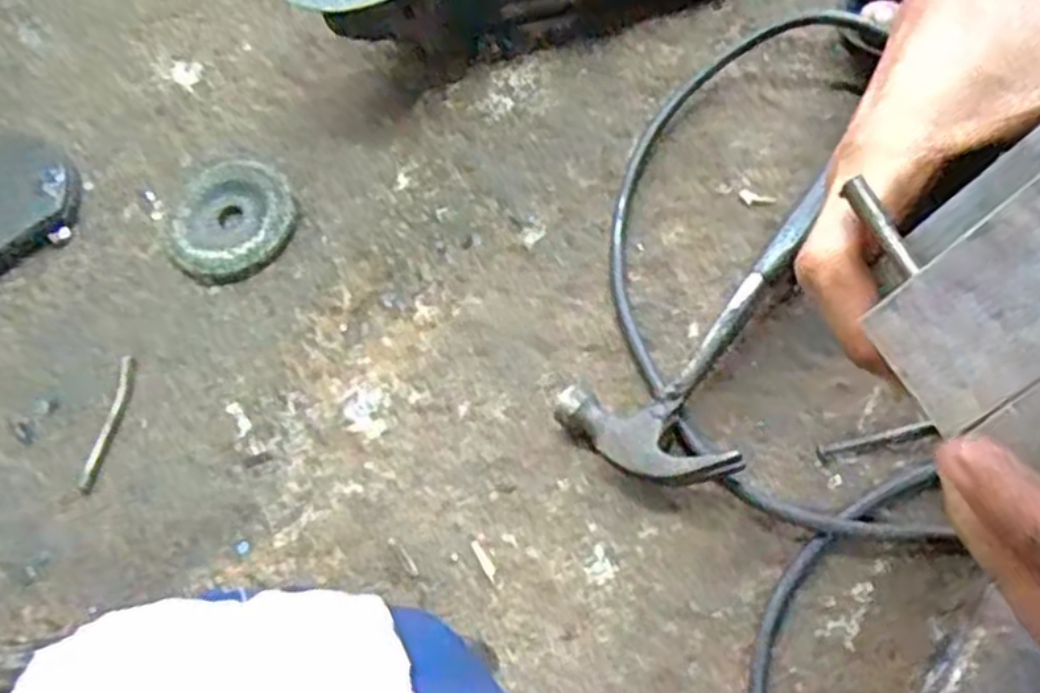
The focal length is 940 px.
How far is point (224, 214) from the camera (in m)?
0.575
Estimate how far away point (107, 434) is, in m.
0.527
